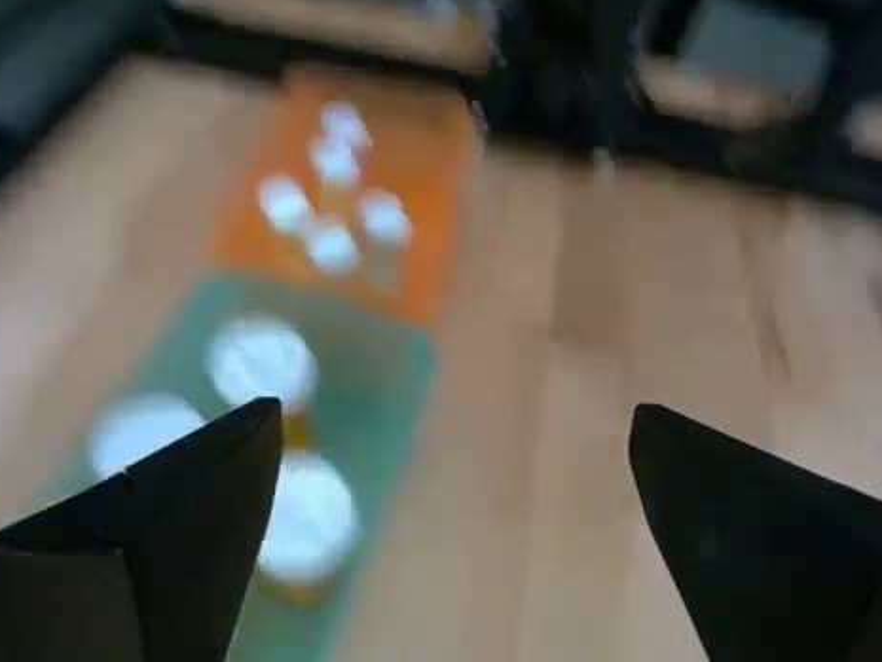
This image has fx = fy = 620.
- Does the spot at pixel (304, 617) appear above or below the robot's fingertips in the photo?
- In the photo, the spot at pixel (304, 617) is below the robot's fingertips.
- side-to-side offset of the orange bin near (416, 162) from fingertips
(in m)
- 0.002 meters left or so.
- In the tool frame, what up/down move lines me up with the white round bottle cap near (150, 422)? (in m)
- Move 0.069 meters down.
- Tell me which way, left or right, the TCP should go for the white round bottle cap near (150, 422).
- Easy: left.
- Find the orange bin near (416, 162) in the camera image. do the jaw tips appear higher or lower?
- In the camera image, the jaw tips appear lower than the orange bin near (416, 162).
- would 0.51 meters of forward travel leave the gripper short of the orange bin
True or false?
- False
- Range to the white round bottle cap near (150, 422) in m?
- That's 0.256 meters.
